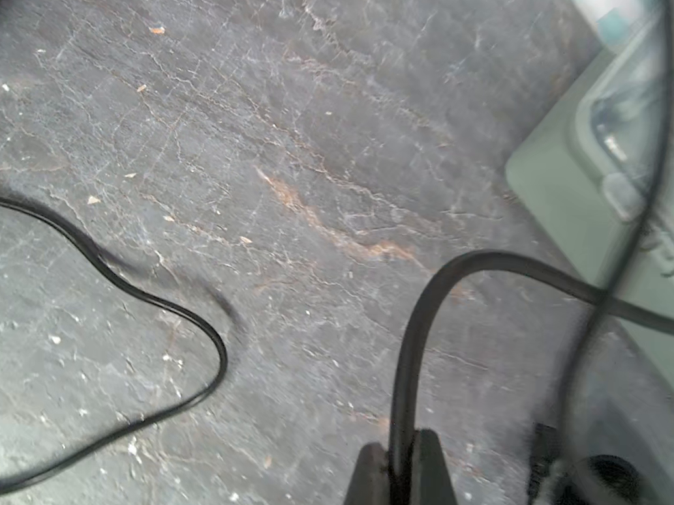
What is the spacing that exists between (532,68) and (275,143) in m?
0.241

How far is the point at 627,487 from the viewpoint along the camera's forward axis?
289mm

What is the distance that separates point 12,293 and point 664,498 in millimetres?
499

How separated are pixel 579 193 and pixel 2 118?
35.3 cm

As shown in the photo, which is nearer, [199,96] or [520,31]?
[199,96]

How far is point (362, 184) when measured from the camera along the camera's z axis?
0.320 m

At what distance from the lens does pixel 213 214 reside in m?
0.295

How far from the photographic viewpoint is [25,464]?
0.260 metres

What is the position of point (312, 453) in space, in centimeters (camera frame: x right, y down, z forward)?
(-1.4, 12.0, 29.3)

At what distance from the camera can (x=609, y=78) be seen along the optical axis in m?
0.244

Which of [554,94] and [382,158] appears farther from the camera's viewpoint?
[554,94]

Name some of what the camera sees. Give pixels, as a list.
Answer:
- cord [451, 273]

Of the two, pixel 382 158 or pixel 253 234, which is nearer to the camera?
pixel 253 234

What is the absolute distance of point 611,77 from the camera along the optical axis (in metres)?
0.244

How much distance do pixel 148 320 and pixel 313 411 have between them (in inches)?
4.51

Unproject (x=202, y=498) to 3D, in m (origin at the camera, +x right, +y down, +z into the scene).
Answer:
(-0.076, 0.134, 0.277)

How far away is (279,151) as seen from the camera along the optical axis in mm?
309

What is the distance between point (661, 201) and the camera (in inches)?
9.14
